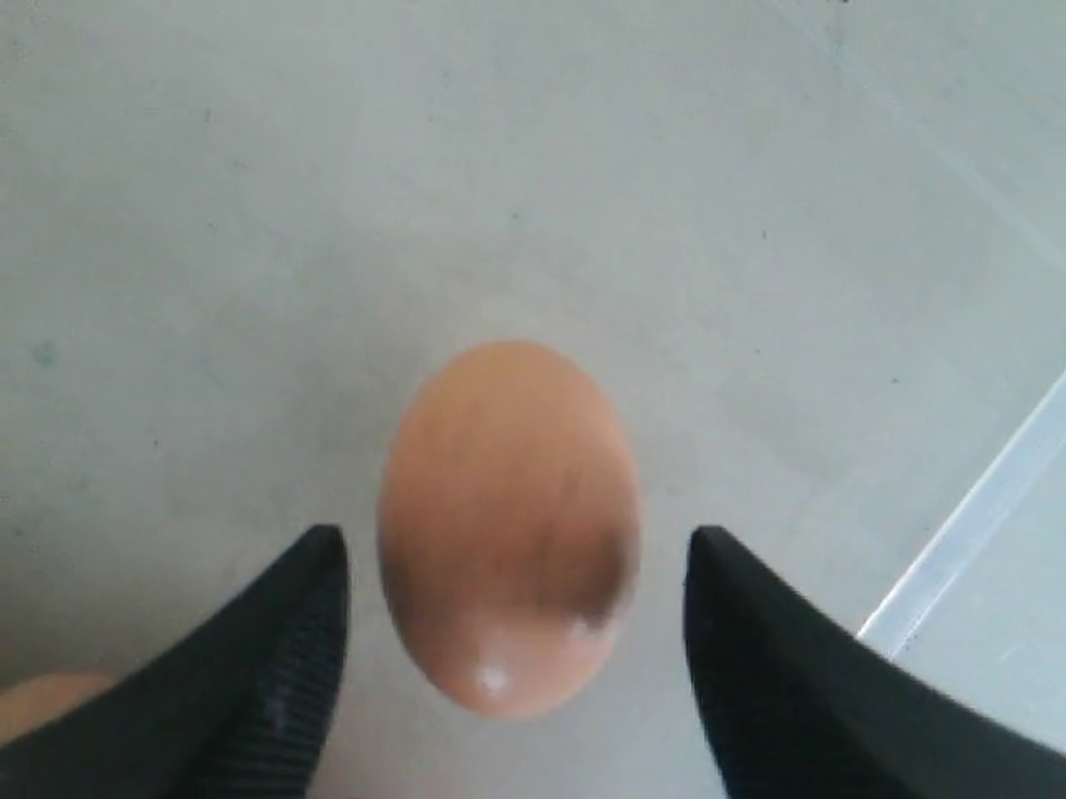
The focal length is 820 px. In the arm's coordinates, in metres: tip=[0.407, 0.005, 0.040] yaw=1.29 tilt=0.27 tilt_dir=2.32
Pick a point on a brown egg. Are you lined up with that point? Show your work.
Brown egg: at (508, 508)
Going straight down, the gripper lands at: (526, 582)
Gap right in the image ≈ -0.002 m
Gap up in the image ≈ 0.010 m
Image right, in the arm's axes = (cos(yaw), sin(yaw)) = (cos(1.29), sin(1.29)) = (0.277, 0.961)
Image up, in the arm's axes = (-sin(yaw), cos(yaw)) = (-0.961, 0.277)
Move = gap right × image right + gap up × image up = -0.002 × (0.277, 0.961) + 0.010 × (-0.961, 0.277) = (-0.010, 0.001) m
Goal = tip + move = (0.407, 0.005) + (-0.010, 0.001) = (0.397, 0.006) m
Length of the move = √((-0.010)² + 0.001²) = 0.010 m
Lined up (within 0.02 m)? 0.010 < 0.02, so yes
